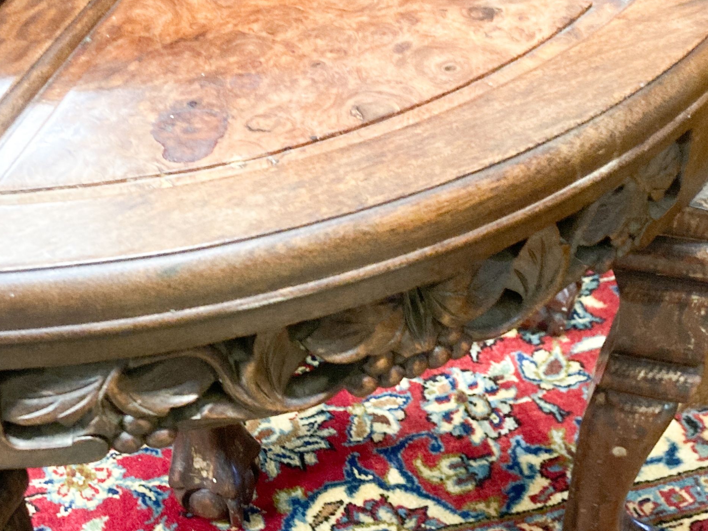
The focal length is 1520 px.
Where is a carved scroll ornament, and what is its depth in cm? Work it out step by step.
Pixel: (335, 336)
Opposite edges: (21, 445), (674, 203)
Span in pixels = √((674 − 21)² + (445 − 203)²) = 696 px
Real span ≈ 30.2 cm
Depth = focal length × real span / span in pixels = 1520 × 30.2 / 696 = 66.0 cm
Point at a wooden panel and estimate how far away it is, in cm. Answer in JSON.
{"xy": [260, 63], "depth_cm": 69.6}
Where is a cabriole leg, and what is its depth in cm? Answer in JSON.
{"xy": [652, 389], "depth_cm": 86.0}
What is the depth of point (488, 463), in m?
1.128
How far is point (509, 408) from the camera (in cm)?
118.0
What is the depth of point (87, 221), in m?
0.611
